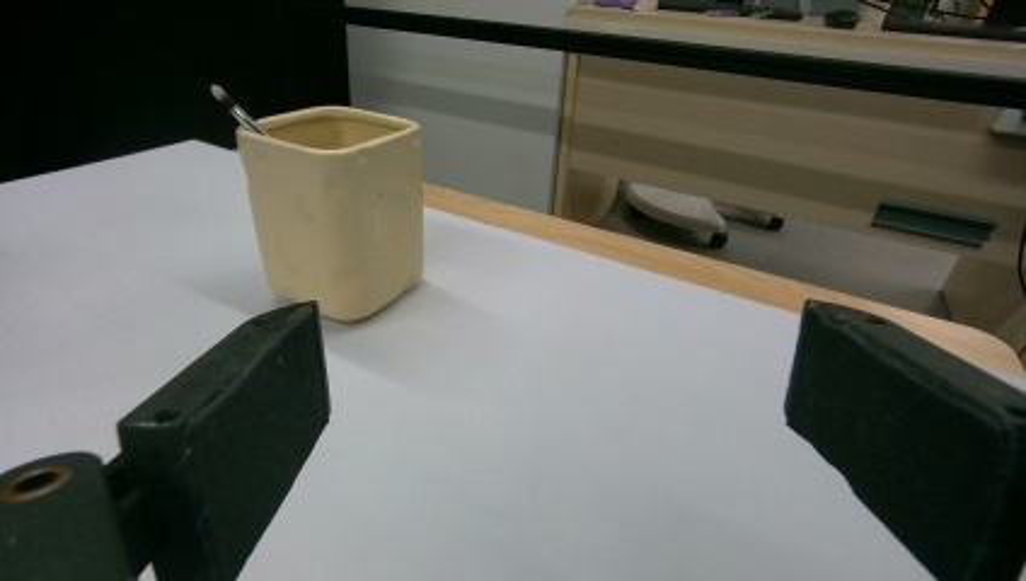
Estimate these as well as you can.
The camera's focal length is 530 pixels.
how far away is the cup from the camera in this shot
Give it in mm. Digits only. 272
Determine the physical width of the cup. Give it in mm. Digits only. 96
